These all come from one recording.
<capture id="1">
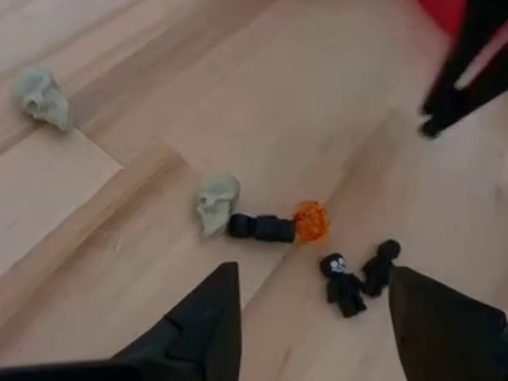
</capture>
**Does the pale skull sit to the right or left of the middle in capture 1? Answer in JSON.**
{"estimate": "left"}

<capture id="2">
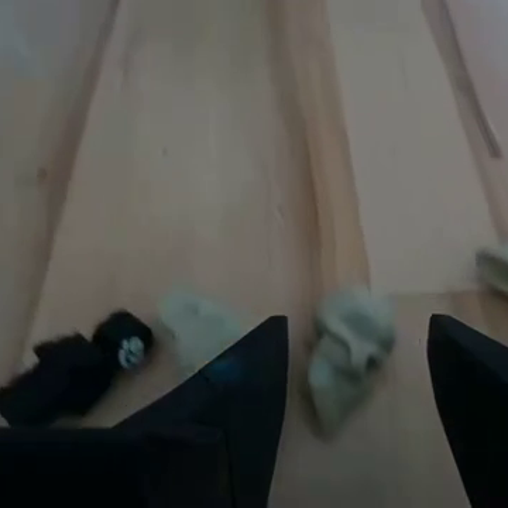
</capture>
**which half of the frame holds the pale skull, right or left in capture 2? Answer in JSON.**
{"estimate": "right"}

